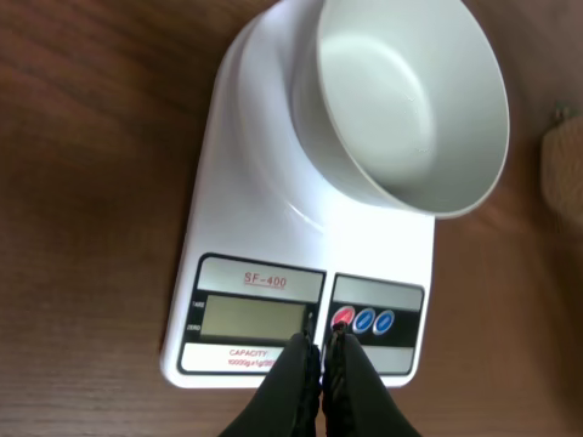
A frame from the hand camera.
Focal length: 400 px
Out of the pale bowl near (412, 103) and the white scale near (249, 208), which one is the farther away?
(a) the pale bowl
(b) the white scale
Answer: a
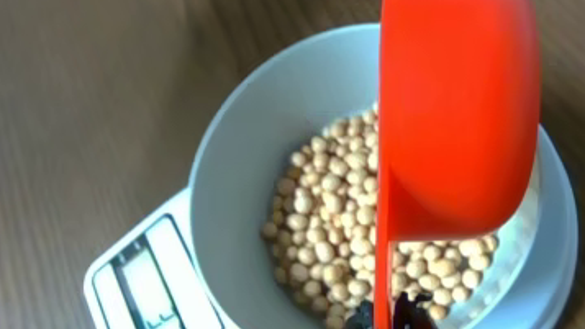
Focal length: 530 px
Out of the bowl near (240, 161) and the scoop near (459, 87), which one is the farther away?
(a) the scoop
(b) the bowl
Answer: b
